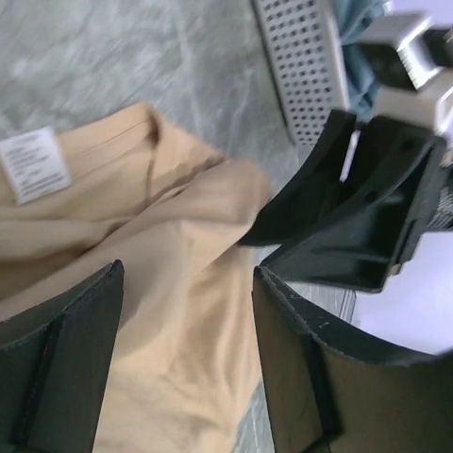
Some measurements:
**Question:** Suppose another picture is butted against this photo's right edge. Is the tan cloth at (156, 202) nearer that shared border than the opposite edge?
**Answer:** No.

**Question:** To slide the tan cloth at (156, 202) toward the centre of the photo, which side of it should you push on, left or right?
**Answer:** Left.

